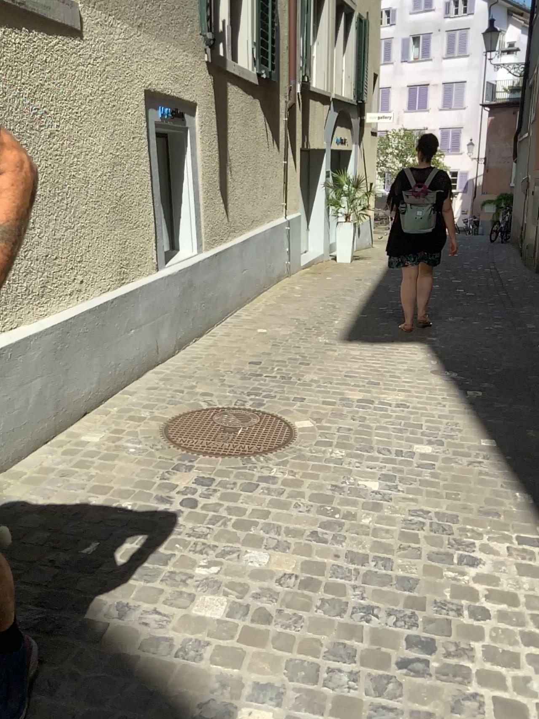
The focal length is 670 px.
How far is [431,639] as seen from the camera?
201 cm

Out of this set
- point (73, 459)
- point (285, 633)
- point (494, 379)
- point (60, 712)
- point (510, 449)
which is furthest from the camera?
point (494, 379)

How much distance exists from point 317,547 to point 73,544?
875mm

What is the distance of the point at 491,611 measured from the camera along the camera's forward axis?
2145 mm

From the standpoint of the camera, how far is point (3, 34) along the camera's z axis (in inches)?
114

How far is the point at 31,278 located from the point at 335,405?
5.96 ft

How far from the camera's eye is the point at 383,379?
447 centimetres

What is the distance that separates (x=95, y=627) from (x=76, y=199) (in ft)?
7.66

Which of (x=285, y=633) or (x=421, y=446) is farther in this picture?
(x=421, y=446)

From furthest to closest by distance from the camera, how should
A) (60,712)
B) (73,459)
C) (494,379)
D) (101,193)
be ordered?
(494,379)
(101,193)
(73,459)
(60,712)

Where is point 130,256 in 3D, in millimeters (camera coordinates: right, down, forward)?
(-890, -658, 4301)

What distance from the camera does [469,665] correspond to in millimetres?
1915

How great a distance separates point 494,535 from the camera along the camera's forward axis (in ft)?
8.47

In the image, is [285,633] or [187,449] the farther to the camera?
[187,449]

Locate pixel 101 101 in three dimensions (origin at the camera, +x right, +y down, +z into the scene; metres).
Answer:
(-0.95, -1.46, 3.80)

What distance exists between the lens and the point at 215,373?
450 centimetres

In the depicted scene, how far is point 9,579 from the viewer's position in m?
1.58

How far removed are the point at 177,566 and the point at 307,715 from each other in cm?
74

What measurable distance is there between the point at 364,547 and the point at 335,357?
2.57 metres

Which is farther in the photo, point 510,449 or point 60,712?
point 510,449

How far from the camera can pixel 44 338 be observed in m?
3.19

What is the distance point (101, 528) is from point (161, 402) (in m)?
1.46

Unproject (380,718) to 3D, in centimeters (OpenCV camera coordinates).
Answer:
(28, 91, 172)
